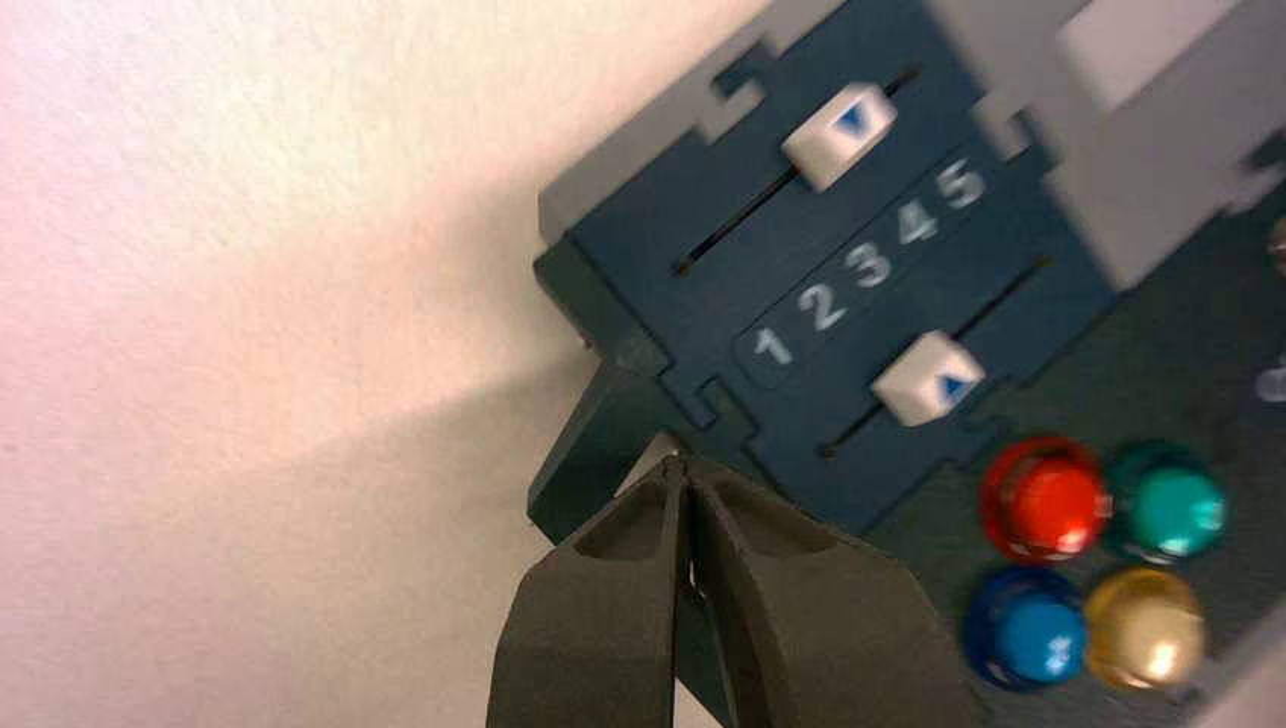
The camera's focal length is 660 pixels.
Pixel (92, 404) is 0.0 in above the tabletop.
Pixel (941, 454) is 3.5 in above the tabletop.
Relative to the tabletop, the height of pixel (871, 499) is 3.5 in.
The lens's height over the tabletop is 9.2 in.
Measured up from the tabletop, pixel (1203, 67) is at 3.5 in.
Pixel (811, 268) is 3.5 in above the tabletop.
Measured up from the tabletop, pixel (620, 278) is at 3.5 in.
